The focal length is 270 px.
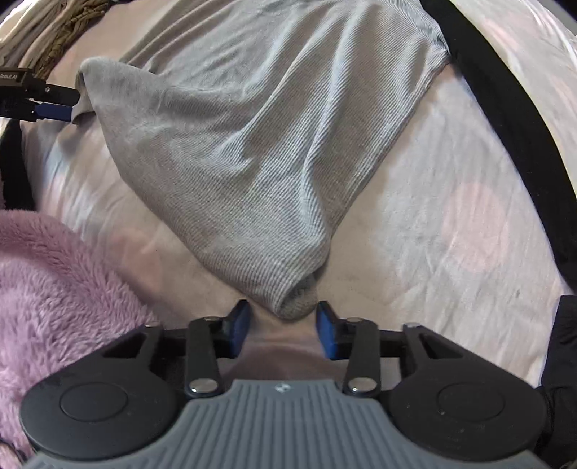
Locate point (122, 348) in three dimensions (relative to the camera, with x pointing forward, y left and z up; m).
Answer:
(0.070, 0.051, -0.033)

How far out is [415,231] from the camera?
0.564 ft

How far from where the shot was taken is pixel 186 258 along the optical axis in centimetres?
17.9

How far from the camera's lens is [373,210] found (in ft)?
0.578

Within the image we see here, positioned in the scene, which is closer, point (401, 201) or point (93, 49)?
point (401, 201)

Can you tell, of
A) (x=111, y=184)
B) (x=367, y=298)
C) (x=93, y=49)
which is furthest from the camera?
(x=93, y=49)

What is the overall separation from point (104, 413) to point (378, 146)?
207 millimetres

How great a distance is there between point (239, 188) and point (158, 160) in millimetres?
73

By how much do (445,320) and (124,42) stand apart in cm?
45.3

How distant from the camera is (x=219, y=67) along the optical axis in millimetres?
203

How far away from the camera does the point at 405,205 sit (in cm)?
17.5

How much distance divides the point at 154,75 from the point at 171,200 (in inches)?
5.04

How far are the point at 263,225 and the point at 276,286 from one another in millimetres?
42

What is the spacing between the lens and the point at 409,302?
0.164m

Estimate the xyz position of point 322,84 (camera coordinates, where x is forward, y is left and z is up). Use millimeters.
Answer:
(193, -31, 129)

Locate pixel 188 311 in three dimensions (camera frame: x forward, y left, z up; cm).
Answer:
(17.3, 6.6, -4.6)

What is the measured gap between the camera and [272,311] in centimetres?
16.3

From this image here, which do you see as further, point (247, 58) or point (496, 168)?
point (247, 58)

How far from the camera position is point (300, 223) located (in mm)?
173

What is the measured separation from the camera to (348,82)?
19.0 cm

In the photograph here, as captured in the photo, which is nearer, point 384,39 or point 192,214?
point 192,214

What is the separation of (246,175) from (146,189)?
7.9cm

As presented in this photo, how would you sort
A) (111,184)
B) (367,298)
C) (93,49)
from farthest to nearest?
(93,49) > (111,184) > (367,298)
